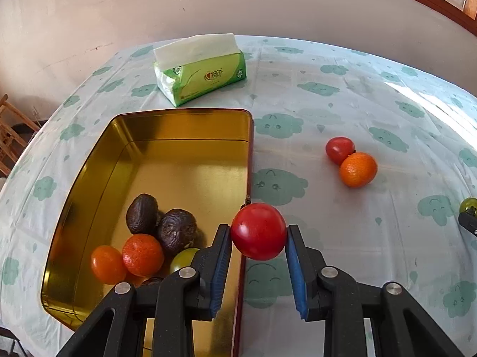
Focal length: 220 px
1. How wide do my fingers need to spread to hold the red tomato seen at (257, 228)?
[A] 1.4 cm [B] 2.0 cm [C] 3.0 cm
[C]
2. Now find how far the green tissue pack seen at (194, 66) is from the green tomato seen at (184, 258).
[A] 26.1 cm [B] 18.7 cm
[A]
3. Report the depth value at the green tissue pack.
[A] 28.1 cm [B] 116.2 cm [C] 13.8 cm [D] 57.1 cm
[A]
